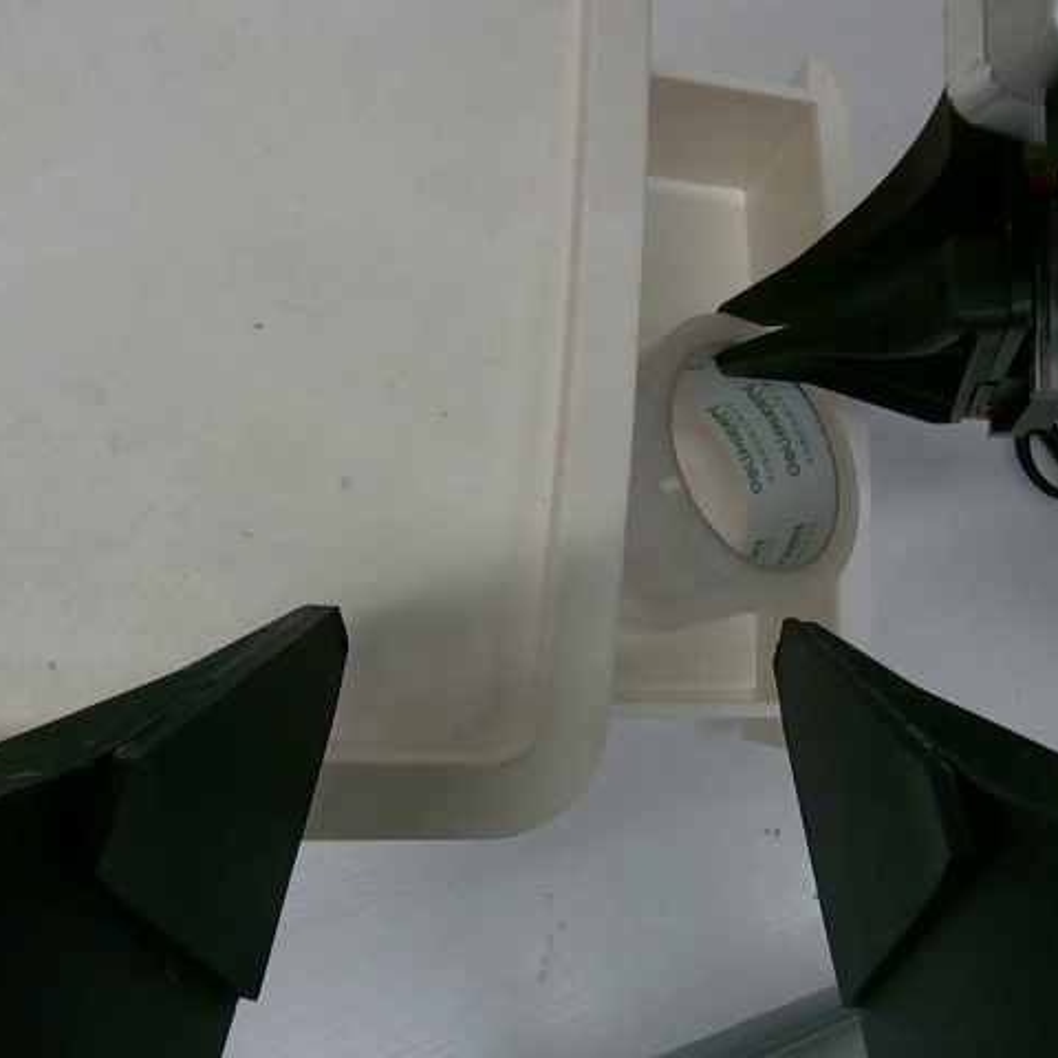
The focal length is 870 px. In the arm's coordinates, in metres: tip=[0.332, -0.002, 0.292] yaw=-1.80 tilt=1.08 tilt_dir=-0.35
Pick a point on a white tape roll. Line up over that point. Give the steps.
White tape roll: at (743, 501)
Going straight down, the gripper lands at: (522, 647)
Offset right in the image ≈ 0.098 m
Offset up in the image ≈ 0.063 m
Image right, in the arm's axes = (cos(yaw), sin(yaw)) = (cos(-1.80), sin(-1.80)) = (-0.227, -0.974)
Image up, in the arm's axes = (-sin(yaw), cos(yaw)) = (0.974, -0.227)
Move = offset right × image right + offset up × image up = 0.098 × (-0.227, -0.974) + 0.063 × (0.974, -0.227) = (0.039, -0.110) m
Target = tip + move = (0.332, -0.002) + (0.039, -0.110) = (0.371, -0.112) m
Distance to move = √(0.039² + (-0.110)²) = 0.117 m
Lined up already (within 0.02 m)? 0.117 ≥ 0.02, so no
